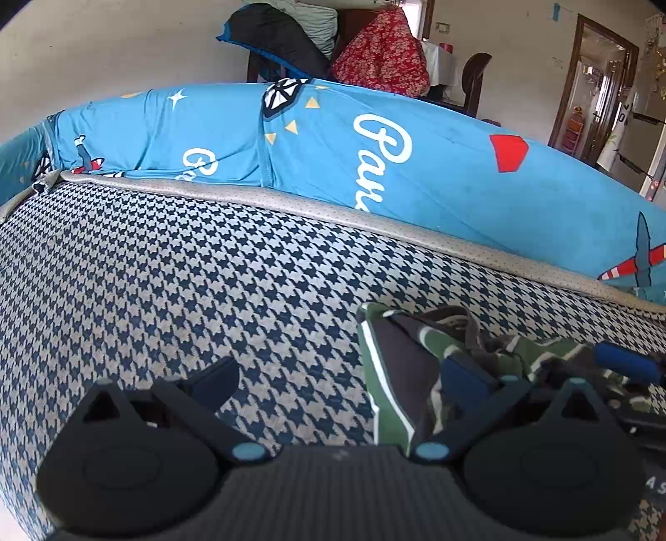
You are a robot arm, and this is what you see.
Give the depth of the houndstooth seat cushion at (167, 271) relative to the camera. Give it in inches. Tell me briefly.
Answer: The camera sees the houndstooth seat cushion at (167, 271) at a depth of 12.7 inches.
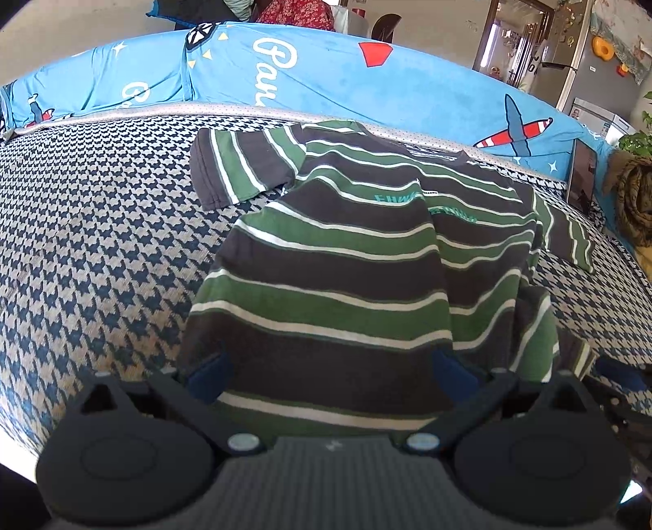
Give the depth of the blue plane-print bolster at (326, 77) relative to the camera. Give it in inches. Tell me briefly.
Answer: The camera sees the blue plane-print bolster at (326, 77) at a depth of 17.2 inches.
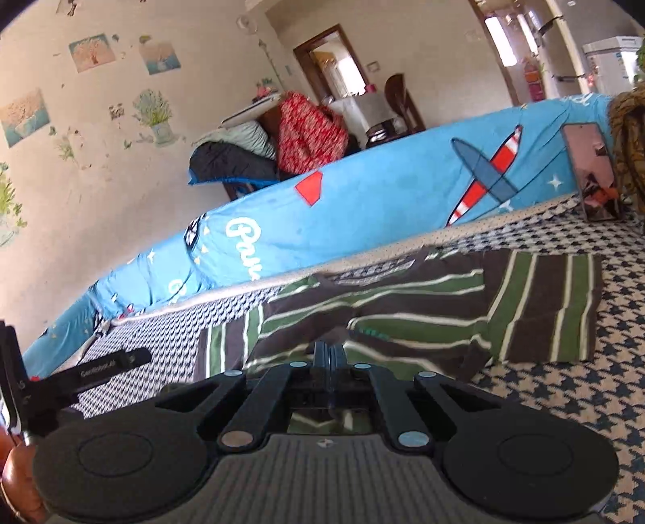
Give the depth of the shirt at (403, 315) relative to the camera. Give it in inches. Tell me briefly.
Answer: The camera sees the shirt at (403, 315) at a depth of 13.2 inches.
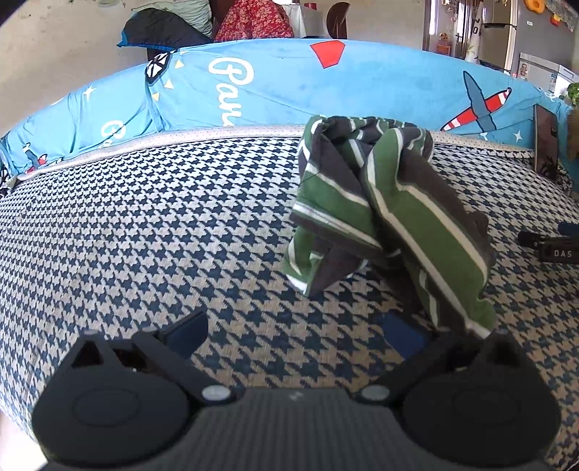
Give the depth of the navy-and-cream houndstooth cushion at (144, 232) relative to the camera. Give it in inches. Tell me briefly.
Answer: The camera sees the navy-and-cream houndstooth cushion at (144, 232) at a depth of 11.1 inches.
